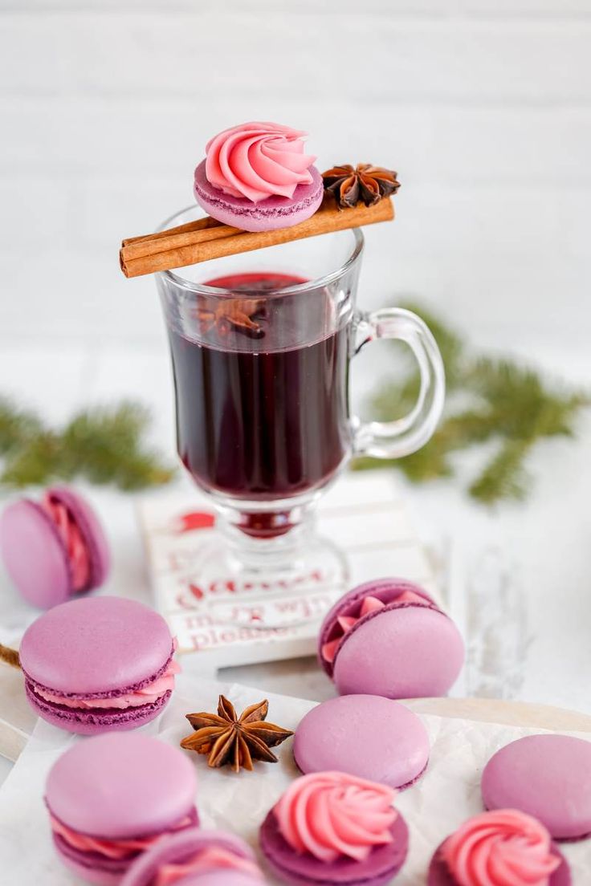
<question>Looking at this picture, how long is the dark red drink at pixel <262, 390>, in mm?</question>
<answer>94 millimeters.</answer>
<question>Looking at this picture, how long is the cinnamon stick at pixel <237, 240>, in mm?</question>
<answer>96 millimeters.</answer>
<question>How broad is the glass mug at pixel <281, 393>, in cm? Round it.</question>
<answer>Maybe 10 centimeters.</answer>
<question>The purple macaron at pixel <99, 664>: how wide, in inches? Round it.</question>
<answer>About 2 inches.</answer>
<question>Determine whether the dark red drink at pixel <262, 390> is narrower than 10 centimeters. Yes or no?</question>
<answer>Yes.</answer>
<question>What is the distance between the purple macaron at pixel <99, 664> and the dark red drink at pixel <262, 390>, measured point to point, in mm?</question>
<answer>It comes to 115 millimeters.</answer>
